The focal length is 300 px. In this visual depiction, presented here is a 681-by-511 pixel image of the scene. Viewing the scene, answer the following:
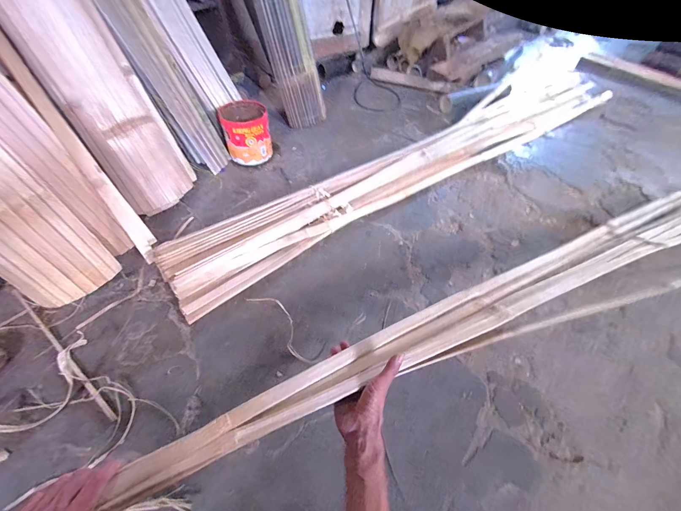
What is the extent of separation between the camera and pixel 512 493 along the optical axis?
0.514 meters

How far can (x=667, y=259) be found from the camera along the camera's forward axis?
34.30 inches

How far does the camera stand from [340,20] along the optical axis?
1.315 meters

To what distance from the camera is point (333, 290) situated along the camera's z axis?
0.757 meters

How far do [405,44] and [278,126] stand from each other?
2.562 ft

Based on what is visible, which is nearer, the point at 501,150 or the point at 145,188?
the point at 145,188

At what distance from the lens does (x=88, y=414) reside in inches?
22.01

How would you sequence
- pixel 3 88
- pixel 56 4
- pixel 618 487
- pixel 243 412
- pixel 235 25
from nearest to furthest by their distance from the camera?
pixel 243 412 < pixel 618 487 < pixel 3 88 < pixel 56 4 < pixel 235 25

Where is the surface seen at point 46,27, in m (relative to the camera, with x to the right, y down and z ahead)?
(-0.642, -0.498, 0.652)

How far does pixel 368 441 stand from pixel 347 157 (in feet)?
2.942

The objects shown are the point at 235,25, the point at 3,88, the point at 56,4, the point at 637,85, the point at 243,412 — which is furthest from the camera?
the point at 637,85

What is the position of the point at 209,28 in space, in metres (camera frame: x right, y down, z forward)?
(-0.571, -0.986, 1.297)

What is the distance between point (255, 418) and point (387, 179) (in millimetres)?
736

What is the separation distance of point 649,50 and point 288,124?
7.513 feet

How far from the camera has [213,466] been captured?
1.715 feet

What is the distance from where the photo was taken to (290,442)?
0.550 meters

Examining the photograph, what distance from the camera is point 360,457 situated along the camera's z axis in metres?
0.388

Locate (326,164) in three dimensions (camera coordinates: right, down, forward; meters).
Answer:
(-0.047, -0.319, 1.042)

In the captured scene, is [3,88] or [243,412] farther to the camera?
[3,88]

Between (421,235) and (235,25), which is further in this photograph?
(235,25)

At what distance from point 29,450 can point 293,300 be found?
1.760ft

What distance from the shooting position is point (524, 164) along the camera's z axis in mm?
1089

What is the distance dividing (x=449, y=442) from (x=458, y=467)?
0.039 m
